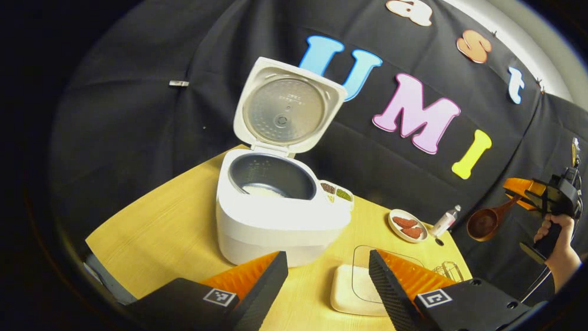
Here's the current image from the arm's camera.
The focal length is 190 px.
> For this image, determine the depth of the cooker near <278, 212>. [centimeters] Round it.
Maybe 26 cm.
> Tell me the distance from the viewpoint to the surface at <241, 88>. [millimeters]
792 mm.
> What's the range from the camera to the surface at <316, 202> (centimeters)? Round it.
31 cm, roughly.
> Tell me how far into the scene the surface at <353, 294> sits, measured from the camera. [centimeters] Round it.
Estimated at 29 cm.
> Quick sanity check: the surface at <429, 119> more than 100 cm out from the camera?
no
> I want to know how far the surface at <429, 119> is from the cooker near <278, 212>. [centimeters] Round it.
That's roughly 77 cm.
